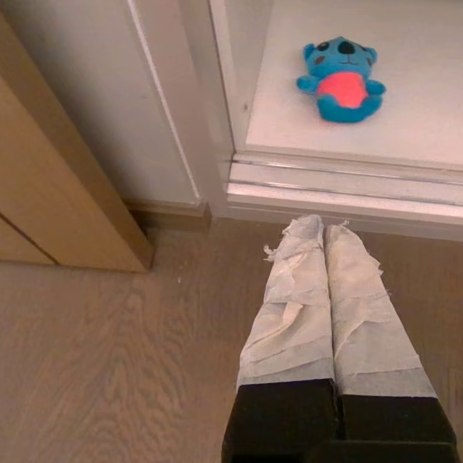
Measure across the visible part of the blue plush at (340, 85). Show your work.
True size ≈ 15.3 cm
Opposite edges: (330, 40), (349, 122)
Size in the image = √((349 − 330)² + (122 − 40)²) = 84 px
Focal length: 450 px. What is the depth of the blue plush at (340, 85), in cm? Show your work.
Depth = focal length × true size ÷ size in the image = 450 × 15.3 ÷ 84 = 82.0 cm
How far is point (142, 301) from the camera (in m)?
0.763
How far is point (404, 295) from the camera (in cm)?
76.1
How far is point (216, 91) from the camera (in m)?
0.633
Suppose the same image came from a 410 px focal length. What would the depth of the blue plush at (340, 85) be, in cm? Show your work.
Depth = focal length × true size ÷ size in the image = 410 × 15.3 ÷ 84 = 74.7 cm
